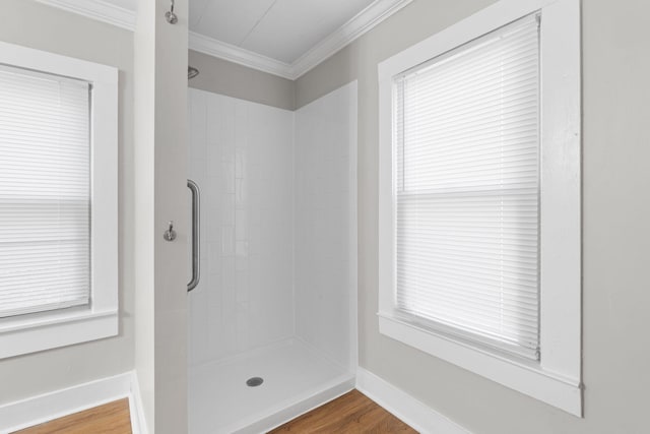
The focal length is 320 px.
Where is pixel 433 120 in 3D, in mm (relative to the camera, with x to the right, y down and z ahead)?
(574, -512, 1685)

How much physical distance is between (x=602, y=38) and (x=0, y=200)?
2838mm

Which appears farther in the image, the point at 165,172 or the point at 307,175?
the point at 307,175

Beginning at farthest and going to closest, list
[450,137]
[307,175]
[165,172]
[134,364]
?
1. [307,175]
2. [134,364]
3. [450,137]
4. [165,172]

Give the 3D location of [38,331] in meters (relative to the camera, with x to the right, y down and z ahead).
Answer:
(-1.59, 0.64, 1.76)

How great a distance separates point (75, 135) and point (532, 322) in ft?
8.51

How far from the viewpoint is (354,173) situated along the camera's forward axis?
218cm

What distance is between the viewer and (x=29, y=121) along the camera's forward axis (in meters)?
1.78

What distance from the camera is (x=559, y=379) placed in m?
1.19

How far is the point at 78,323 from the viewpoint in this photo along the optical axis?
6.13ft

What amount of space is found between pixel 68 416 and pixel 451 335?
218cm

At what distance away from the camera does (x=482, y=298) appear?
4.81 ft

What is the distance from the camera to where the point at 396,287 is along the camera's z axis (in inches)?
73.5

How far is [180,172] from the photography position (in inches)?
50.9

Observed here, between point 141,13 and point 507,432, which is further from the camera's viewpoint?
point 141,13

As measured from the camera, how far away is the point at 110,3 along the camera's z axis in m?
1.93

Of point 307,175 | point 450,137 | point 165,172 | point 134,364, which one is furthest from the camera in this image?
point 307,175

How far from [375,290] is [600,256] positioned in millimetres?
1157

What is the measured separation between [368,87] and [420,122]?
52cm

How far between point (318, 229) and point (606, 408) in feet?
6.12

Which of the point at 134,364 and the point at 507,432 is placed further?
the point at 134,364

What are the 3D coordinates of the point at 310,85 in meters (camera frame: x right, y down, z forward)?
(-0.12, -1.09, 2.65)

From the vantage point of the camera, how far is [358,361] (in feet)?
7.00
